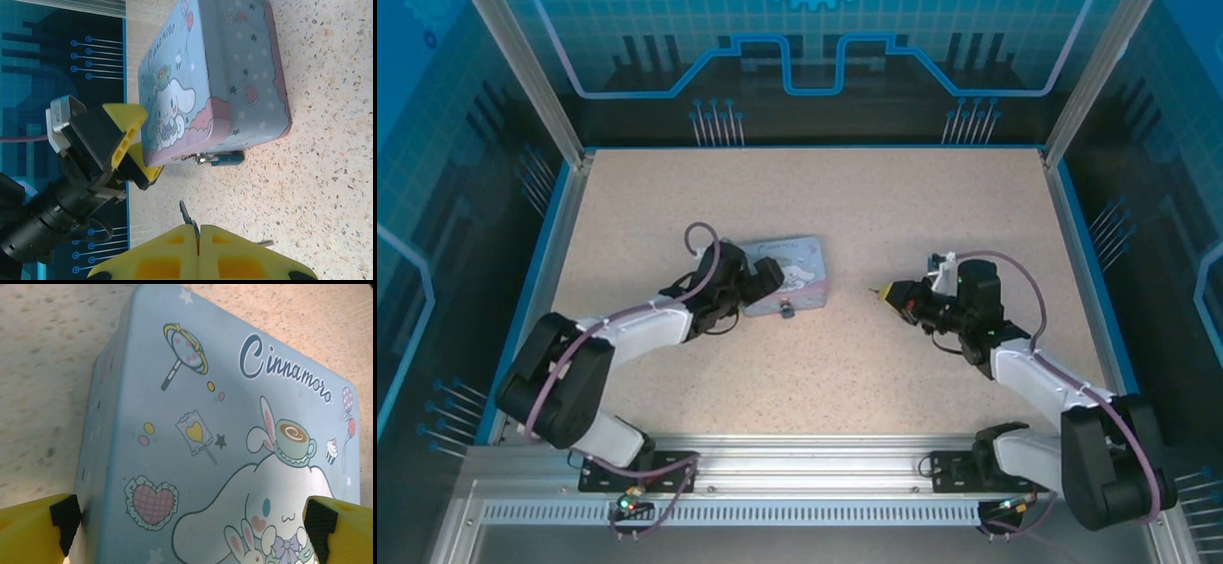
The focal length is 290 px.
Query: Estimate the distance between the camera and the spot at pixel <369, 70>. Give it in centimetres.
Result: 17 centimetres
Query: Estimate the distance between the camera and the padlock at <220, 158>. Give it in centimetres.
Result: 27 centimetres
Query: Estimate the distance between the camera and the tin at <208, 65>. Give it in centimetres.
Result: 19 centimetres
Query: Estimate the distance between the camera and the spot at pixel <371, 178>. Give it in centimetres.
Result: 17 centimetres
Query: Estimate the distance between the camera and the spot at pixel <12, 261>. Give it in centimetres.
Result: 30 centimetres
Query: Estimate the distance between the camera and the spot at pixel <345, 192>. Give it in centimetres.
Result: 18 centimetres
